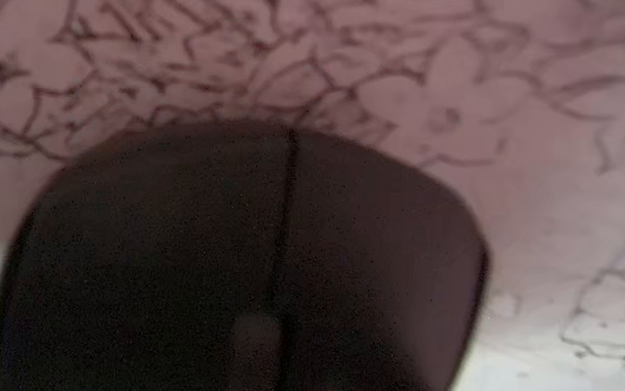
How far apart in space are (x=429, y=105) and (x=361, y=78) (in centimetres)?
1.0

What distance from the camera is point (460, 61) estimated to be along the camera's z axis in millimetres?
69

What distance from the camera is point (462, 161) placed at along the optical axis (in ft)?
0.260

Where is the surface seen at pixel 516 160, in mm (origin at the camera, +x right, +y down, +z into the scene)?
(25, -5, 82)

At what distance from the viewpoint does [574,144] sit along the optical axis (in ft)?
0.279

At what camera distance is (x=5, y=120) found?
0.183ft

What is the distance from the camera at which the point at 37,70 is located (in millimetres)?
52

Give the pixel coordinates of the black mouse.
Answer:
[226,292]

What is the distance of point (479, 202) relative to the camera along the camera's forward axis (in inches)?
3.40

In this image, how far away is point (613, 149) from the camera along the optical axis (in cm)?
8.9

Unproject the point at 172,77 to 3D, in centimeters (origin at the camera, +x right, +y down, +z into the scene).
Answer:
(-1.5, -1.2, 5.7)

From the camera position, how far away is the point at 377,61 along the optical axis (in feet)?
0.209
